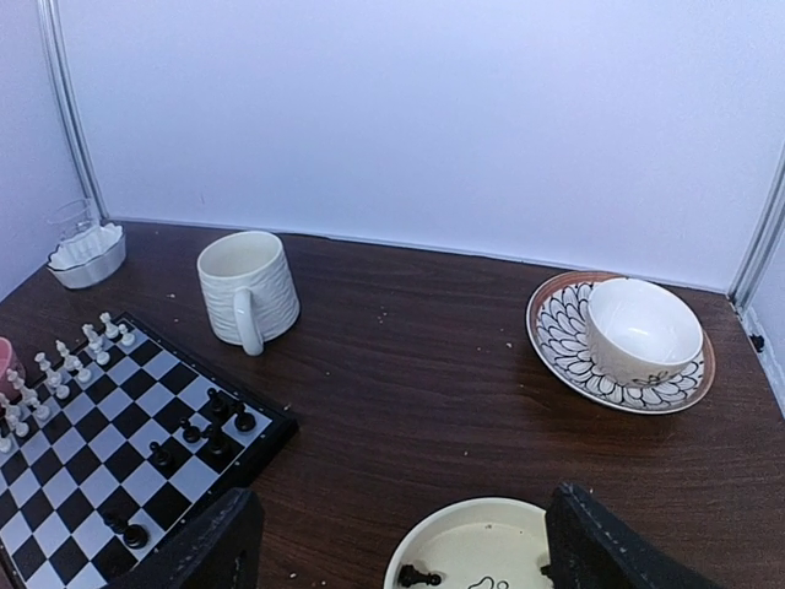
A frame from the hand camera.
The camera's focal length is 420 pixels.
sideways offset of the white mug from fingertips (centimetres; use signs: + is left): 13.6
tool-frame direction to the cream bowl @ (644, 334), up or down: down
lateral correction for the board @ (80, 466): left
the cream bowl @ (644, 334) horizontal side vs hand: right
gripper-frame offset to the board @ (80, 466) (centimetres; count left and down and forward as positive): [27.5, 15.6, 11.6]
